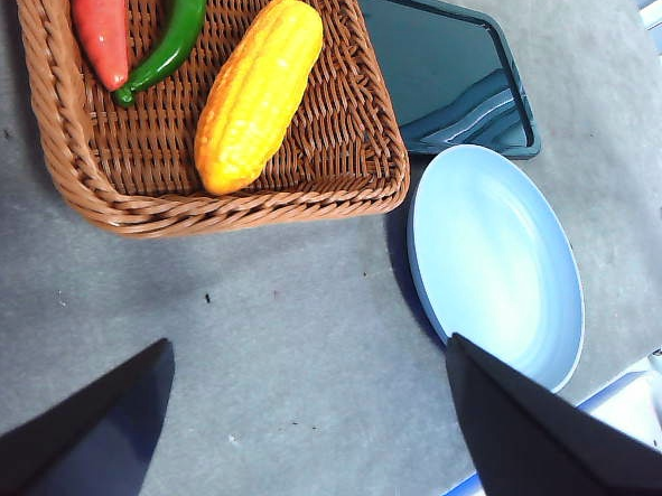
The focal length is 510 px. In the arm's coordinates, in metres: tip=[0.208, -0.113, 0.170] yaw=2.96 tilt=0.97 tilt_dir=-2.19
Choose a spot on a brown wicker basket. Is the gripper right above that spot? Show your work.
Brown wicker basket: pixel (134, 204)
Going straight down, the gripper lands at: (143, 421)
Error right in the image: about -0.034 m
Error up in the image: about 0.071 m
Image right, in the arm's axes = (cos(yaw), sin(yaw)) = (cos(2.96), sin(2.96)) = (-0.984, 0.181)
Image up, in the arm's axes = (-sin(yaw), cos(yaw)) = (-0.181, -0.984)
Move = error right * image right + error up * image up = -0.034 * (-0.984, 0.181) + 0.071 * (-0.181, -0.984) = (0.021, -0.076) m
Goal = tip + move = (0.208, -0.113) + (0.021, -0.076) = (0.229, -0.189) m
Distance to move = sqrt(0.021^2 + (-0.076)^2) = 0.079 m
Lined up (within 0.02 m)? 0.079 >= 0.02, so no
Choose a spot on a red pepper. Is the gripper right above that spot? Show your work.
Red pepper: pixel (98, 10)
Going straight down, the gripper lands at: (143, 421)
Error right in the image: about -0.065 m
Error up in the image: about 0.180 m
Image right, in the arm's axes = (cos(yaw), sin(yaw)) = (cos(2.96), sin(2.96)) = (-0.984, 0.181)
Image up, in the arm's axes = (-sin(yaw), cos(yaw)) = (-0.181, -0.984)
Move = error right * image right + error up * image up = -0.065 * (-0.984, 0.181) + 0.180 * (-0.181, -0.984) = (0.031, -0.189) m
Goal = tip + move = (0.208, -0.113) + (0.031, -0.189) = (0.239, -0.302) m
Distance to move = sqrt(0.031^2 + (-0.189)^2) = 0.192 m
Lined up (within 0.02 m)? 0.192 >= 0.02, so no
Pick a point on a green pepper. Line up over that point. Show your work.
Green pepper: pixel (169, 26)
Going straight down, the gripper lands at: (143, 421)
Error right in the image: about -0.029 m (as if seen from straight overhead; perspective puts the point's pixel right of the landing spot)
Error up in the image: about 0.198 m
Image right, in the arm's axes = (cos(yaw), sin(yaw)) = (cos(2.96), sin(2.96)) = (-0.984, 0.181)
Image up, in the arm's axes = (-sin(yaw), cos(yaw)) = (-0.181, -0.984)
Move = error right * image right + error up * image up = -0.029 * (-0.984, 0.181) + 0.198 * (-0.181, -0.984) = (-0.007, -0.200) m
Goal = tip + move = (0.208, -0.113) + (-0.007, -0.200) = (0.201, -0.313) m
Distance to move = sqrt((-0.007)^2 + (-0.200)^2) = 0.200 m
Lined up already (within 0.02 m)? 0.200 >= 0.02, so no
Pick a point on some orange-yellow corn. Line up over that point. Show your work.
Orange-yellow corn: pixel (257, 95)
Going straight down, the gripper lands at: (143, 421)
Error right in the image: about 0.018 m
Error up in the image: about 0.157 m
Image right, in the arm's axes = (cos(yaw), sin(yaw)) = (cos(2.96), sin(2.96)) = (-0.984, 0.181)
Image up, in the arm's axes = (-sin(yaw), cos(yaw)) = (-0.181, -0.984)
Move = error right * image right + error up * image up = 0.018 * (-0.984, 0.181) + 0.157 * (-0.181, -0.984) = (-0.046, -0.151) m
Goal = tip + move = (0.208, -0.113) + (-0.046, -0.151) = (0.162, -0.264) m
Distance to move = sqrt((-0.046)^2 + (-0.151)^2) = 0.158 m
Lined up already (within 0.02 m)? 0.158 >= 0.02, so no
